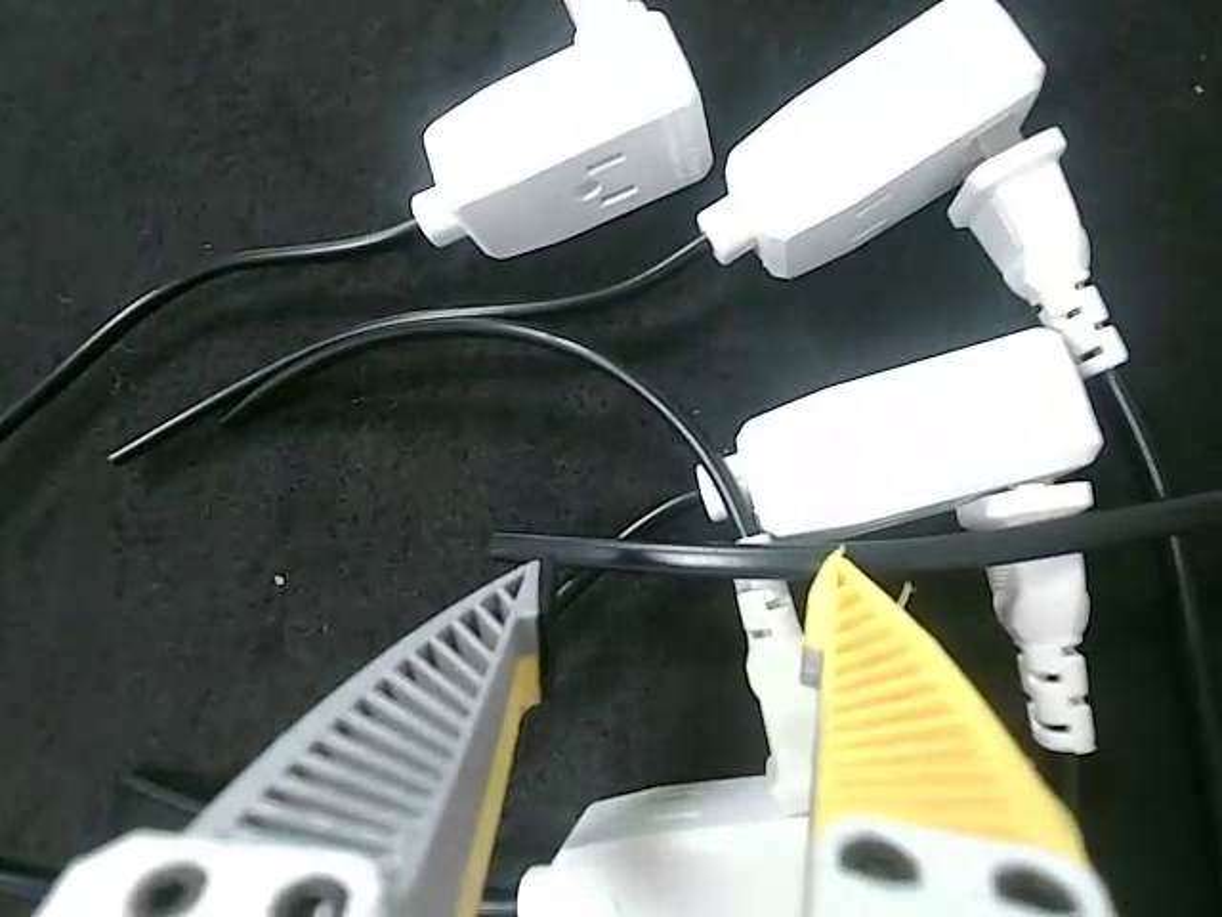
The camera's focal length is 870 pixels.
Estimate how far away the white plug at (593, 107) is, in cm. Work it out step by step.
Physical size ≈ 4.7 cm
Edges: (434, 179), (688, 66)
Size in pixels = √((688 - 434)² + (179 - 66)²) = 278 px
Depth = focal length · physical size / size in pixels = 870 · 4.7 / 278 = 14.7 cm
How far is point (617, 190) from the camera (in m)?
0.159
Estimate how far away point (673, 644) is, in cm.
15.0
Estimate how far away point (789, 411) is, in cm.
12.8
